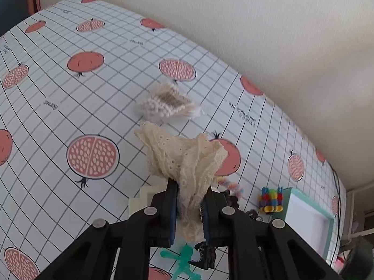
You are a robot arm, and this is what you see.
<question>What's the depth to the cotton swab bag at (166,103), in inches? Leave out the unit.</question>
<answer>8.2</answer>
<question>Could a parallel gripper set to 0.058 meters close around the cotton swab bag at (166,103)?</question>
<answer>nope</answer>
